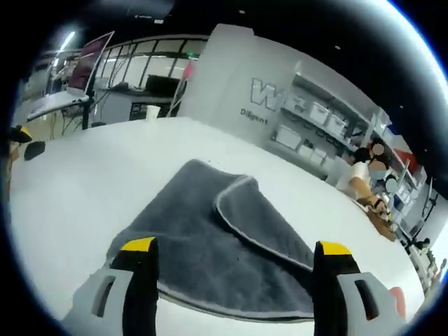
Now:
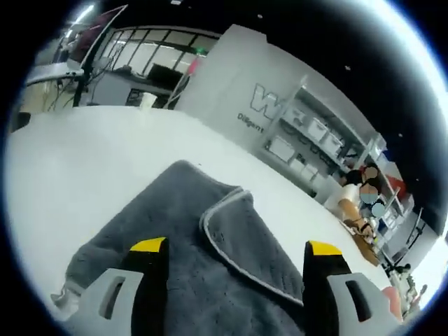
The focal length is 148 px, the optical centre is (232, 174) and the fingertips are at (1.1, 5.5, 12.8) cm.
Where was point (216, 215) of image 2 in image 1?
[226, 197]
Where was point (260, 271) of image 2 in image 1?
[268, 240]
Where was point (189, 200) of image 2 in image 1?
[203, 190]
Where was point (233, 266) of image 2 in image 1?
[243, 237]
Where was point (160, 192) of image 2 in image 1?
[178, 188]
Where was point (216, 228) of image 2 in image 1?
[226, 207]
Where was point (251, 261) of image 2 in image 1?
[259, 232]
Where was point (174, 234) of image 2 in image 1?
[194, 216]
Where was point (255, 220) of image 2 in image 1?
[260, 199]
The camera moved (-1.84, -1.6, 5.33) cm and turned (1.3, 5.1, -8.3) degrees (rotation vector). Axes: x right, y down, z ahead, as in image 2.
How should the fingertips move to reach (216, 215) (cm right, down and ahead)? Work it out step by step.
Same point in image 1: (226, 197)
Lens distortion: too large to triangulate
Depth by eye: about 21.3 cm
Right of the camera = (x - centre x) * depth / focal length = (216 - 232) * 21.3 / 148 = -2.3 cm
Down from the camera = (y - centre y) * depth / focal length = (215 - 174) * 21.3 / 148 = 5.9 cm
Offset = (right, down, depth) - fingertips = (-2.3, 5.9, 21.3) - (1.1, 5.5, 12.8) = (-3.4, 0.4, 8.5) cm
Would the fingertips close on that exact spot? no
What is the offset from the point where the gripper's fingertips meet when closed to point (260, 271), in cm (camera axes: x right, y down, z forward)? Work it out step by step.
Same point in image 1: (268, 240)
Lens distortion: too large to triangulate
Depth by eye: about 17.6 cm
Right of the camera: about 4.0 cm
Down from the camera: about 13.8 cm
Offset = (right, down, depth) - fingertips = (4.0, 13.8, 17.6) - (1.1, 5.5, 12.8) = (2.9, 8.3, 4.8) cm
Would the fingertips close on that exact spot? no
